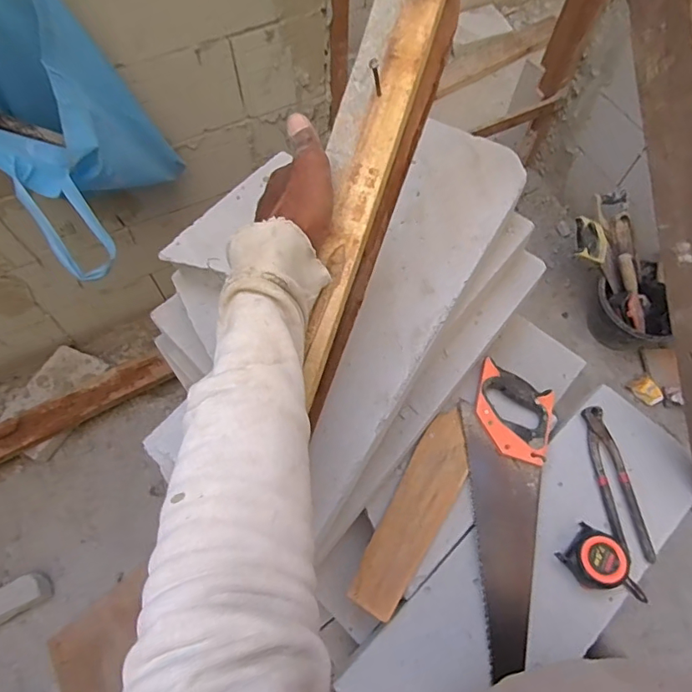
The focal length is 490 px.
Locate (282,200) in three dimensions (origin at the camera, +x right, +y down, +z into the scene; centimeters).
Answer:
(-4.8, -10.9, 36.6)

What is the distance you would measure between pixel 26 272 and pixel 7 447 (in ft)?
1.667

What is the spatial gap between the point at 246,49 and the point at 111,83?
30.6cm

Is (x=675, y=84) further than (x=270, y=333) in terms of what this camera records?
Yes

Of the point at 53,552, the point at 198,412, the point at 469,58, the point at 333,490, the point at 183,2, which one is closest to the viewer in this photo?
the point at 198,412

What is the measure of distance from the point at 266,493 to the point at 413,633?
0.505 metres

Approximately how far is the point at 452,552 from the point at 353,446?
28.5cm

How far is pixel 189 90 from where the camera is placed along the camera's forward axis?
1061 millimetres

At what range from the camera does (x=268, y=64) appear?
110.2 cm

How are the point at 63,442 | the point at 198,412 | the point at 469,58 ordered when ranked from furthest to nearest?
1. the point at 469,58
2. the point at 63,442
3. the point at 198,412

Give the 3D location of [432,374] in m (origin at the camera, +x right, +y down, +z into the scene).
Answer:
(0.125, 0.042, 0.701)

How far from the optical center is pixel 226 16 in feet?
3.205

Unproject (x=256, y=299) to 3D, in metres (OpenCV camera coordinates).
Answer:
(-0.059, -0.031, 0.324)

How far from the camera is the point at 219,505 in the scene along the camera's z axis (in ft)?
0.828

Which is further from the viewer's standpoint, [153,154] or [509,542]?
[153,154]

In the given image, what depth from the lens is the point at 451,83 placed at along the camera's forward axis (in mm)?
2286

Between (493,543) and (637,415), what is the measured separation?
318 mm

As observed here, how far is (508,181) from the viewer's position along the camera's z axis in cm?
66.8

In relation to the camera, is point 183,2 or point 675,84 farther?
point 183,2

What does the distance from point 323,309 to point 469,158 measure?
0.416 m

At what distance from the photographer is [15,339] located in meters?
1.487

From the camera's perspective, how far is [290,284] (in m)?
0.342

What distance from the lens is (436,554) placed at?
26.48 inches
